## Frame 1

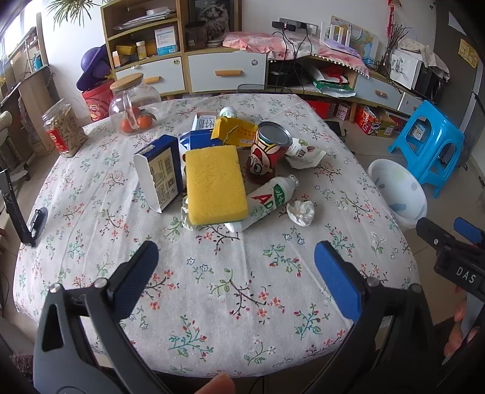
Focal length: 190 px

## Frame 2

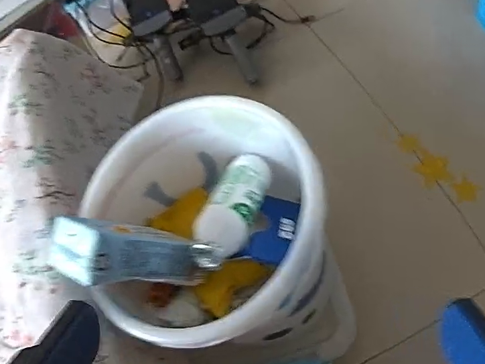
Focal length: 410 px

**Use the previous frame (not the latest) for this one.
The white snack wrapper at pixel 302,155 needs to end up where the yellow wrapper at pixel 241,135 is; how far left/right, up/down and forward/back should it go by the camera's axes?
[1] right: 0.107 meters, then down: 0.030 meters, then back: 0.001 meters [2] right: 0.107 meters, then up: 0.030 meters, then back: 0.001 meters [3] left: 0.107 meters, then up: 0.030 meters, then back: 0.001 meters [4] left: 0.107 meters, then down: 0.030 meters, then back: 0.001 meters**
[3]

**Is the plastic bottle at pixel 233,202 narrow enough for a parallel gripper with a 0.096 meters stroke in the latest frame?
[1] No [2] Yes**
[2]

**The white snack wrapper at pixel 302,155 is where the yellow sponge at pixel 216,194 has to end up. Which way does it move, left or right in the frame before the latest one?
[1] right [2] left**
[1]

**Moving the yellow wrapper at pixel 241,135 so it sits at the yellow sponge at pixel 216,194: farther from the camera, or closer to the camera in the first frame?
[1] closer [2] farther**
[1]

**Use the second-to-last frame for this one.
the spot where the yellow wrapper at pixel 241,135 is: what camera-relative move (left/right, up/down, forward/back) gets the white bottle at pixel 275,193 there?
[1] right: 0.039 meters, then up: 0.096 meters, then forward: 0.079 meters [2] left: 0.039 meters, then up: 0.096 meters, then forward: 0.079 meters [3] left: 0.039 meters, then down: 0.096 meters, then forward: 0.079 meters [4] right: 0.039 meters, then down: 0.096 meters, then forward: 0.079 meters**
[2]

